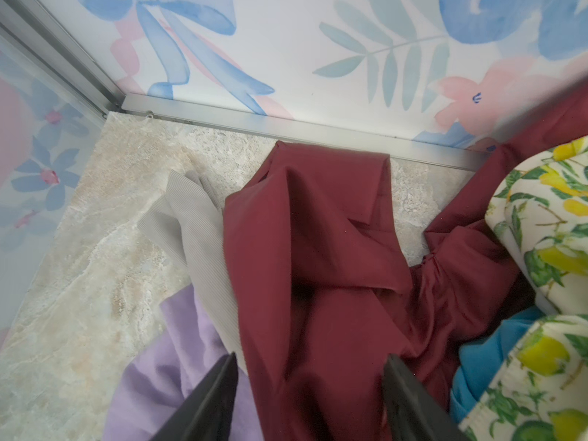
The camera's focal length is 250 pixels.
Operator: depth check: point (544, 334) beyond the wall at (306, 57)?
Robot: No
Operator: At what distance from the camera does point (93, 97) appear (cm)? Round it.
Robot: 29
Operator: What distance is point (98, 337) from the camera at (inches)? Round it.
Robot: 8
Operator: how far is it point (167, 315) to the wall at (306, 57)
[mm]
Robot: 211
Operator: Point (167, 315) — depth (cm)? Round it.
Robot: 17
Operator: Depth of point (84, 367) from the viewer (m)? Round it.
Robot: 0.21
